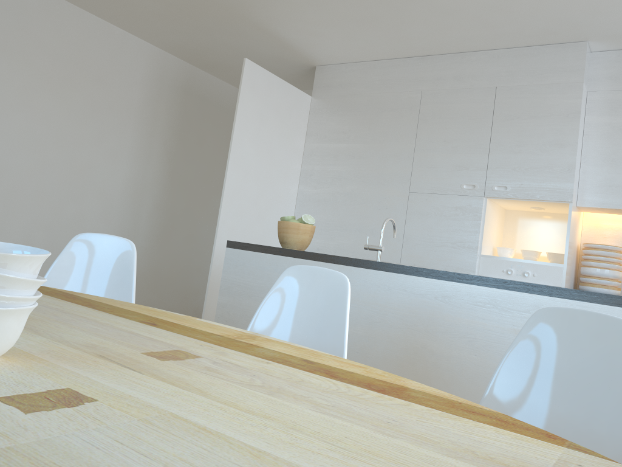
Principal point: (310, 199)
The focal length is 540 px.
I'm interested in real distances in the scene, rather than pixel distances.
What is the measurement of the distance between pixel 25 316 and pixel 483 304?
1779 millimetres

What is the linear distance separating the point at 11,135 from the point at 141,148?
121 centimetres

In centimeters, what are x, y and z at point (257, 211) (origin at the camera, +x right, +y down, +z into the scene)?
(-44, 10, 450)

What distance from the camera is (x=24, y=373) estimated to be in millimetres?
709

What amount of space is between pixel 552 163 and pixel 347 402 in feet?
11.3

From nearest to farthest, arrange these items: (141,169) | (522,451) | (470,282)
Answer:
(522,451) → (470,282) → (141,169)

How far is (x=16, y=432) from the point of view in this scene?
517 mm

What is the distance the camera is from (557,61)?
12.7 ft

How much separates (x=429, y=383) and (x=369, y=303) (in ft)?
1.38

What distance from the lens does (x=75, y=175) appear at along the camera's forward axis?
15.0 feet

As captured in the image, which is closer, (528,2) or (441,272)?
(441,272)

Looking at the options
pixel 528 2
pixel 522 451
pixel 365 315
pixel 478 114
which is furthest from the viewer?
pixel 478 114

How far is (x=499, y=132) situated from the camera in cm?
403

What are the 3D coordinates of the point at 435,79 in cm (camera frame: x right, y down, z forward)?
(102, -98, 438)

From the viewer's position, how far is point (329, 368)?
1031 millimetres

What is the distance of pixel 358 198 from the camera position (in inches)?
181

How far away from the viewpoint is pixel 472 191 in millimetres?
4067

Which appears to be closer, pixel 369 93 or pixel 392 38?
pixel 392 38

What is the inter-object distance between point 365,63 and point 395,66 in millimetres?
308

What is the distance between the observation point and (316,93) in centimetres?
503

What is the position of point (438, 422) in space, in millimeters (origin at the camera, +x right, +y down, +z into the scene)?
(181, 316, 762)

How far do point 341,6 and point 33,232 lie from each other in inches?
117
